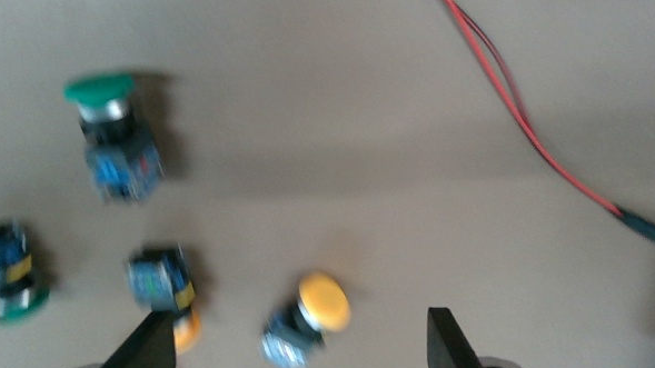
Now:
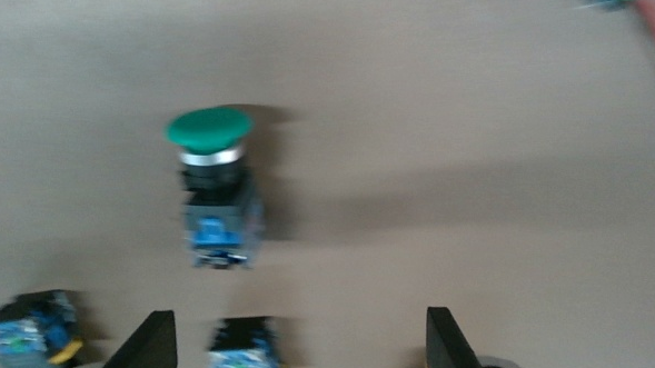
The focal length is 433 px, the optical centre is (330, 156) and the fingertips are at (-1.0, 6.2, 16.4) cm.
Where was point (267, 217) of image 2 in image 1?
[165, 164]
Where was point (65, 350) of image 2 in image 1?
[18, 269]
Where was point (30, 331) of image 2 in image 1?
out of view
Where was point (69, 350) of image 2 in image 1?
[22, 269]
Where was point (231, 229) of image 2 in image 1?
[123, 173]
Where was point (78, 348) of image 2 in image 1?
[29, 267]
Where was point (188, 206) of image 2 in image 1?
[92, 153]
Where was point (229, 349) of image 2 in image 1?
[143, 269]
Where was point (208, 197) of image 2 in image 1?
[105, 147]
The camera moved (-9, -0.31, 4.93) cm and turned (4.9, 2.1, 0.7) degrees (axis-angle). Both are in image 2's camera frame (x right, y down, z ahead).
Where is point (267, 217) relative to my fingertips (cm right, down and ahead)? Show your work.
Match in image 1: (165, 164)
Lens distortion: small
Corrected for the turn = (165, 164) rotated by (-4.9, -2.1, -0.7) degrees = (146, 204)
Parallax in x = 146 - 267 = -121 px
Pixels from centre = 146 - 330 = -184 px
Depth = (focal length · move right - pixels from centre · move ahead) / parallax = (433 · (-9) - (-184) · 4.93) / (-121) = (-3897 - (-907.12)) / (-121) = -2989.88 / (-121) = 24.7 cm
Right of the camera = (x - centre x) · depth / focal length = (267 - 330) · 24.7 / 433 = -3.6 cm
Down from the camera = (y - centre y) · depth / focal length = (217 - 156) · 24.7 / 433 = 3.5 cm
From the fingertips = (right, down, depth) - fingertips = (-3.6, 3.5, 24.7) - (-1.0, 6.2, 16.4) = (-2.6, -2.7, 8.3) cm
Between the fingers? no
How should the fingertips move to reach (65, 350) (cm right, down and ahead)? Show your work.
Match in image 1: (18, 269)
Lens distortion: small
Corrected for the turn = (18, 269) rotated by (-4.9, -2.1, -0.7) degrees = (-14, 318)
Parallax in x = -14 - 65 = -79 px
Pixels from centre = -14 - 330 = -344 px
Depth = (focal length · move right - pixels from centre · move ahead) / parallax = (433 · (-9) - (-344) · 4.93) / (-79) = (-3897 - (-1695.92)) / (-79) = -2201.08 / (-79) = 27.9 cm
Right of the camera ≈ -17.4 cm
Down from the camera ≈ 12.7 cm
From the fingertips = (right, down, depth) - fingertips = (-17.4, 12.7, 27.9) - (-1.0, 6.2, 16.4) = (-16.4, 6.5, 11.5) cm
Between the fingers? no
